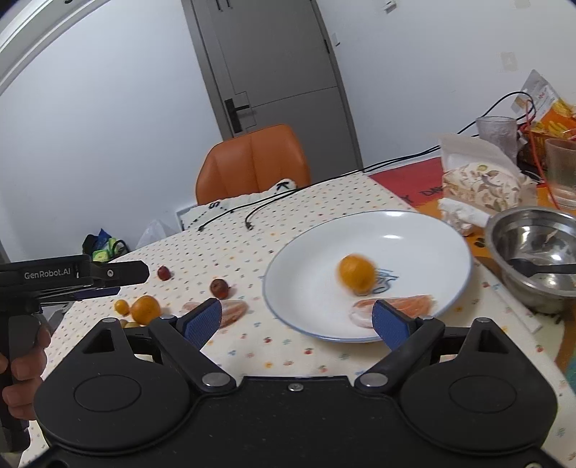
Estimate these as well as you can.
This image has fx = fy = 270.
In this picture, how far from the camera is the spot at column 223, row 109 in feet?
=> 5.2 ft.
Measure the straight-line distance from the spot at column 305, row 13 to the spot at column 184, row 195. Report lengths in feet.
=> Close to 5.1 ft.
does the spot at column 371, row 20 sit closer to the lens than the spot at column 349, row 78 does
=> Yes.
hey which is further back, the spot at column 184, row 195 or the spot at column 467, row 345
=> The spot at column 184, row 195, by depth.
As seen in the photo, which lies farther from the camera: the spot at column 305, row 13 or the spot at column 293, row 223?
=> The spot at column 305, row 13 is the more distant one.
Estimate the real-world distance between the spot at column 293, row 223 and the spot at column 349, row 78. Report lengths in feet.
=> Around 4.8 ft, point to point.
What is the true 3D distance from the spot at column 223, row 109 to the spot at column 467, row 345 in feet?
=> The distance is about 6.0 ft.
